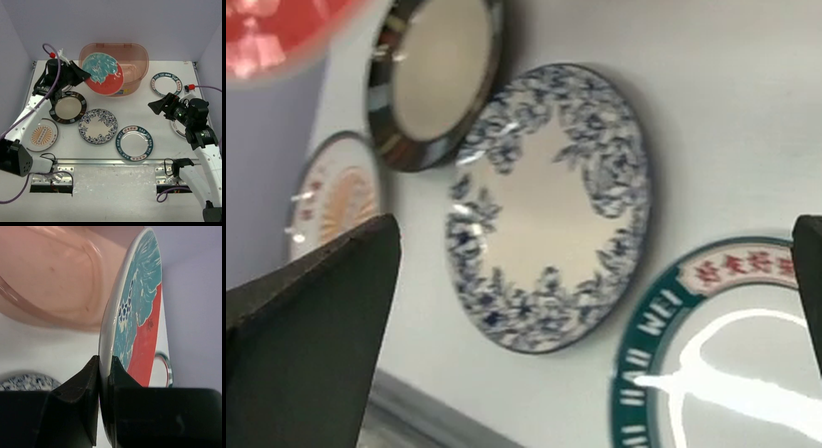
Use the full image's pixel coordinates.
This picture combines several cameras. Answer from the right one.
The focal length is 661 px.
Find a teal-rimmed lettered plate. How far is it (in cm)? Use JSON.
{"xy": [761, 394], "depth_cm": 36.0}
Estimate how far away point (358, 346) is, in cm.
12.4
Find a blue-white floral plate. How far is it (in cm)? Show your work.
Location: (551, 210)
Edge pixels: (532, 353), (566, 64)
Size in the image = √((566 - 532)² + (353 - 64)²) = 291 px
Physical size ≈ 21.2 cm
Distance from the camera = focal length · physical size / size in the image = 661 · 21.2 / 291 = 48.2 cm
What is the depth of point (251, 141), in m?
0.807
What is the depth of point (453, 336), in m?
0.551
